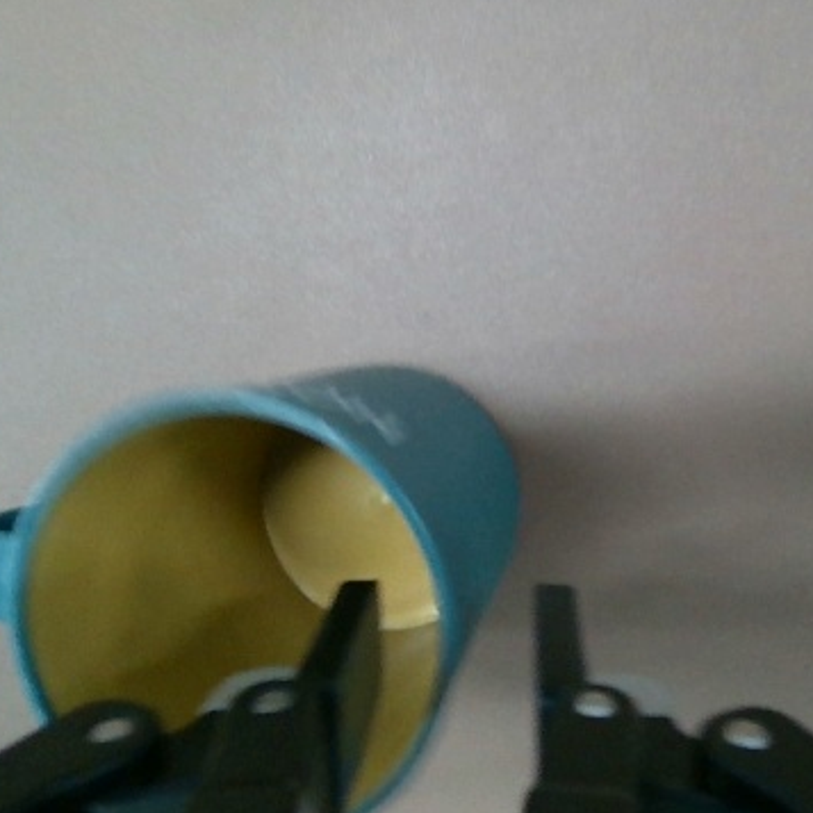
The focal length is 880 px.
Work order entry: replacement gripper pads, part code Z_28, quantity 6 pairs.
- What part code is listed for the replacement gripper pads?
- Part code Z_28
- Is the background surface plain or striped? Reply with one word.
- Plain
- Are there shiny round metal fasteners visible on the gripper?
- Yes, there are shiny round fasteners on the black gripper parts.
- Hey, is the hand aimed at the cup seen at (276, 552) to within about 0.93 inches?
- no
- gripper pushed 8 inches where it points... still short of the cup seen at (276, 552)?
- no
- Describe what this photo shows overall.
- A blue mug with a yellow inside sits at the lower left on a plain, pale greyish surface. Two black gripper fingers reach in from the bottom edge, one of them overlapping the mug's opening. The image is slightly blurry, and a soft shadow falls to the right of the mug.
